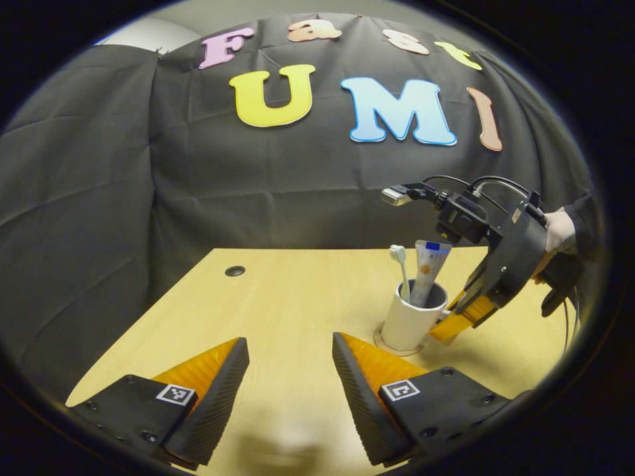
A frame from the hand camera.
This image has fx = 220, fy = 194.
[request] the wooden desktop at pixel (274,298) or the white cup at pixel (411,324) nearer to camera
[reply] white cup
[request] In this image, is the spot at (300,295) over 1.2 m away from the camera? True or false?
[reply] false
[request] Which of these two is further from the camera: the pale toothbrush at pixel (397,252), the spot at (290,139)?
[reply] spot at (290,139)
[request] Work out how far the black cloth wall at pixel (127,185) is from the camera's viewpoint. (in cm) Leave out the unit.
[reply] 65.5
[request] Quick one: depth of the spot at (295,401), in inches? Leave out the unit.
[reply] 8.5
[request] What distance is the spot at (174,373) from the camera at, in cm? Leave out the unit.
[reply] 7.1
